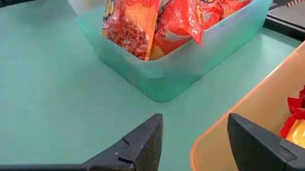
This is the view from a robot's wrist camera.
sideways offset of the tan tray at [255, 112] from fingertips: 5.5 centimetres right
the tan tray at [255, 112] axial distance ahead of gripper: 6.2 centimetres
